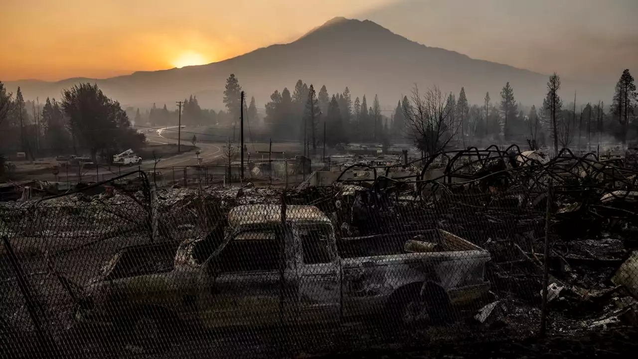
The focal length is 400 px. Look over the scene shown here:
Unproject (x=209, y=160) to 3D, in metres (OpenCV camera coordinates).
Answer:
(-15.79, -2.77, 58.19)

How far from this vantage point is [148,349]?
454 centimetres

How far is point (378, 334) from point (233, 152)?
168 ft

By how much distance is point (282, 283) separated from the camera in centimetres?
443

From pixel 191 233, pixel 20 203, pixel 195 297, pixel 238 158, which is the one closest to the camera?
pixel 195 297

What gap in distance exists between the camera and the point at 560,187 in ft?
23.2

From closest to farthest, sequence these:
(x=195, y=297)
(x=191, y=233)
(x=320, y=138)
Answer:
(x=195, y=297), (x=191, y=233), (x=320, y=138)

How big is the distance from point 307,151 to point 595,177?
54155mm

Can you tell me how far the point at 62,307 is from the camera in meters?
5.02

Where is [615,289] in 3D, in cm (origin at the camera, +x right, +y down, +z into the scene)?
(408, 151, 554)

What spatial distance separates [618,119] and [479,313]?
280ft

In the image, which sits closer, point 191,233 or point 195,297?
point 195,297

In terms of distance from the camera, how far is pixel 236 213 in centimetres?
510

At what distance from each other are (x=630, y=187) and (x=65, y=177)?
48.9 meters

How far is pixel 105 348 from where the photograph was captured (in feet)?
14.7

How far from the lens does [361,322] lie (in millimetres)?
4707

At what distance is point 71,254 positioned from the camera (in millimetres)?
6207

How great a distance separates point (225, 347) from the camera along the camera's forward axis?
4.62 metres

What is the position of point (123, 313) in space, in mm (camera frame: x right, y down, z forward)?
(-2158, 1482, 4445)

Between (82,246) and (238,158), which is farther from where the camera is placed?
(238,158)

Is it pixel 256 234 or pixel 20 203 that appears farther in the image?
pixel 20 203

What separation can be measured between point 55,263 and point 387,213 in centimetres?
487

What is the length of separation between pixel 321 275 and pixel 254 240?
0.87 m
